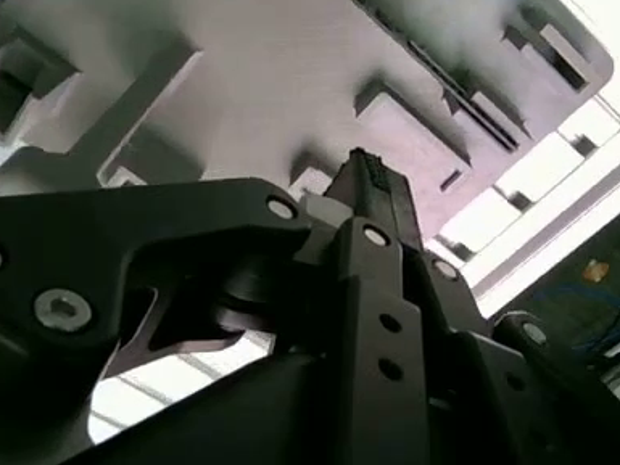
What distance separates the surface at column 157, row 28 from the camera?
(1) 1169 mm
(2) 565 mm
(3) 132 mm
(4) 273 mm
4
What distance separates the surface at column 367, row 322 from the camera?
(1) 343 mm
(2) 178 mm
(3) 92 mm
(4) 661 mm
3
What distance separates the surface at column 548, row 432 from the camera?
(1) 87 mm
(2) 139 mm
1
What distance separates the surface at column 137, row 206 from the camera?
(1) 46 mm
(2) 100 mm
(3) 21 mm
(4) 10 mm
2
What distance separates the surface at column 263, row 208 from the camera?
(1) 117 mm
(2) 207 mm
1
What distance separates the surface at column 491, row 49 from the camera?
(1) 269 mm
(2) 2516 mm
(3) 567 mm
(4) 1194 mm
1
